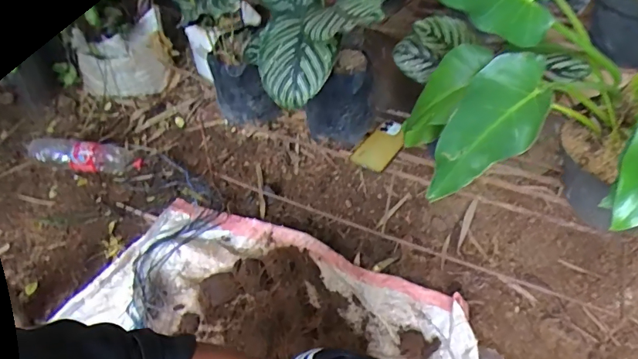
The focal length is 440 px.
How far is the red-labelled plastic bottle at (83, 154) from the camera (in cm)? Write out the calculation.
Edges: (25, 148), (142, 162)
Real size ≈ 33.9 cm
Apparent size = √((142 − 25)² + (162 − 148)²) = 118 px
Distance from the camera = focal length × real size ÷ apparent size = 440 × 33.9 ÷ 118 = 126.4 cm
